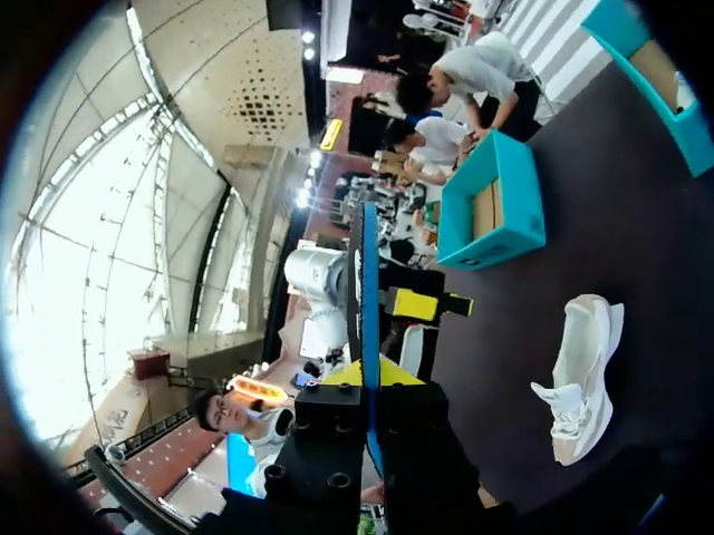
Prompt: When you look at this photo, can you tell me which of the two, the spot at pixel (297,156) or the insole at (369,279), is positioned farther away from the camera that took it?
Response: The spot at pixel (297,156).

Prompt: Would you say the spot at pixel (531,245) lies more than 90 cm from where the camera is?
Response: Nope.

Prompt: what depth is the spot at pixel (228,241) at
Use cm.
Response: About 570 cm.

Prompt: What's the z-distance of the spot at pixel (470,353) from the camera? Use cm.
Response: About 68 cm.

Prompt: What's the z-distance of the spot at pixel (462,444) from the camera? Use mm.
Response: About 554 mm.

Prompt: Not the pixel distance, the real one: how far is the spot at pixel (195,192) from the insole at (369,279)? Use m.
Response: About 6.41 m.

